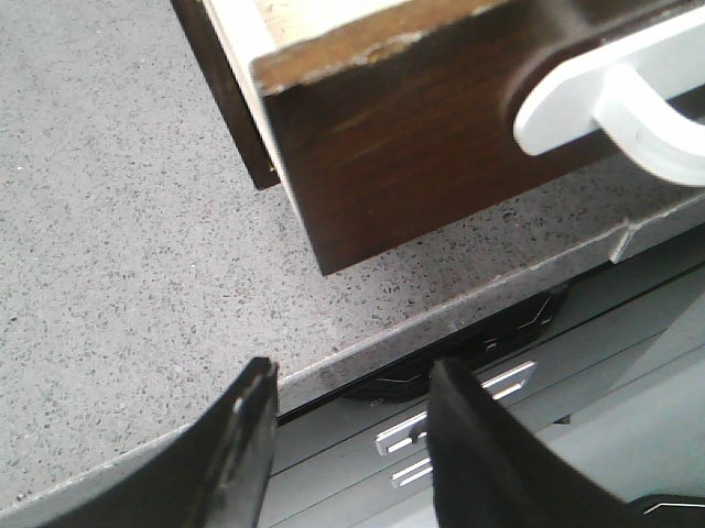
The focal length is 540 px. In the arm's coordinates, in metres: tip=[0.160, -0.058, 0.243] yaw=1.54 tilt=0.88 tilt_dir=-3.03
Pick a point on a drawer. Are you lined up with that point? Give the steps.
Drawer: pixel (370, 105)
Going straight down, the gripper lands at: (392, 472)
Offset right in the picture: about 0.009 m, ignoring height (the point only appears left of the landing spot because of the viewpoint)
Offset up in the picture: about 0.047 m
Picture right, in the arm's axes = (cos(yaw), sin(yaw)) = (cos(1.54), sin(1.54)) = (0.031, 1.000)
Picture up, in the arm's axes = (-sin(yaw), cos(yaw)) = (-1.000, 0.031)
Move = offset right * picture right + offset up * picture up = 0.009 * (0.031, 1.000) + 0.047 * (-1.000, 0.031) = (-0.047, 0.010) m
New position = tip + move = (0.160, -0.058) + (-0.047, 0.010) = (0.113, -0.048) m
Distance to move = sqrt((-0.047)^2 + 0.010^2) = 0.048 m
Lined up (within 0.02 m)? 0.048 >= 0.02, so no
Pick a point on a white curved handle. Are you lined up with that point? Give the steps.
White curved handle: pixel (664, 142)
Going straight down, the gripper lands at: (392, 472)
Offset right in the picture: about 0.067 m
Offset up in the picture: about 0.045 m
Picture right, in the arm's axes = (cos(yaw), sin(yaw)) = (cos(1.54), sin(1.54)) = (0.031, 1.000)
Picture up, in the arm's axes = (-sin(yaw), cos(yaw)) = (-1.000, 0.031)
Move = offset right * picture right + offset up * picture up = 0.067 * (0.031, 1.000) + 0.045 * (-1.000, 0.031) = (-0.043, 0.068) m
New position = tip + move = (0.160, -0.058) + (-0.043, 0.068) = (0.117, 0.010) m
Distance to move = sqrt((-0.043)^2 + 0.068^2) = 0.080 m
Lined up (within 0.02 m)? 0.080 >= 0.02, so no
